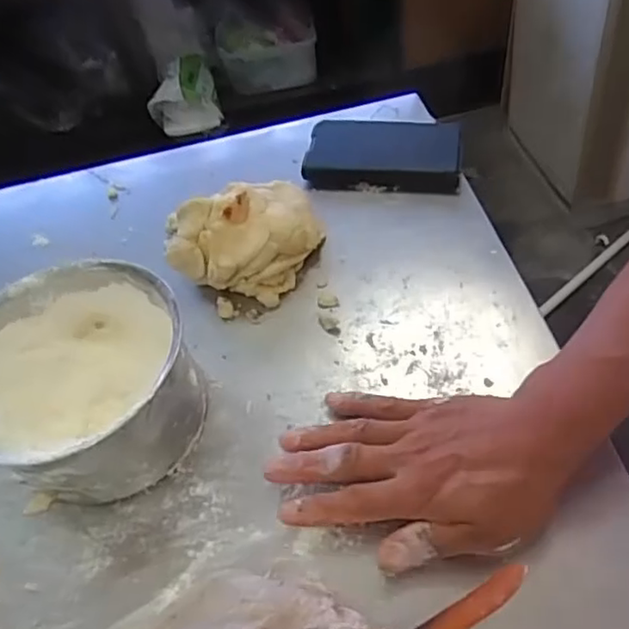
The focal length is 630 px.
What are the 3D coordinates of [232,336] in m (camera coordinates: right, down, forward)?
(-0.063, 0.018, 0.524)

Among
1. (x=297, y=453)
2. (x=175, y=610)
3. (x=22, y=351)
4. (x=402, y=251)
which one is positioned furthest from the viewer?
(x=402, y=251)

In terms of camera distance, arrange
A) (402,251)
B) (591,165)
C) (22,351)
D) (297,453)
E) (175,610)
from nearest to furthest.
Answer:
1. (175,610)
2. (297,453)
3. (22,351)
4. (402,251)
5. (591,165)

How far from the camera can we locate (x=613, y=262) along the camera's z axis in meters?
1.61

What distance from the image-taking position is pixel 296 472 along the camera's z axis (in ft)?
1.37

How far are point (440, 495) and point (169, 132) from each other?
1.84 m

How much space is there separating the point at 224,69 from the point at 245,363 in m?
1.79

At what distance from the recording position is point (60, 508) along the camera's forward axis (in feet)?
1.51

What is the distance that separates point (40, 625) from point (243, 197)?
326 millimetres

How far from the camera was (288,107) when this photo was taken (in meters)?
2.22

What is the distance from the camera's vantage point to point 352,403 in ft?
1.48

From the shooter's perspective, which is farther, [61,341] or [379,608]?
[61,341]

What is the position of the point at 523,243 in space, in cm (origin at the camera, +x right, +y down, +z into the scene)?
(60.6, -20.3, 175.4)

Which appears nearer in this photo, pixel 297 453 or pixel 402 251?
pixel 297 453

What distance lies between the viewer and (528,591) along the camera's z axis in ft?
1.23

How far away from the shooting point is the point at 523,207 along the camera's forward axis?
186.2cm

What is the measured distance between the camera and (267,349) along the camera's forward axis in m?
0.51

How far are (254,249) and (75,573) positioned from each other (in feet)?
0.84

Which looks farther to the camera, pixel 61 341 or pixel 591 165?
pixel 591 165

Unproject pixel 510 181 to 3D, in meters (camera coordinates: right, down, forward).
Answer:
(0.634, -0.427, 1.955)

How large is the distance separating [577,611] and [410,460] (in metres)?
0.13

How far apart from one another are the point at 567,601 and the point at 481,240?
30.2 cm

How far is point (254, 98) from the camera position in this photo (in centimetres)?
216.9
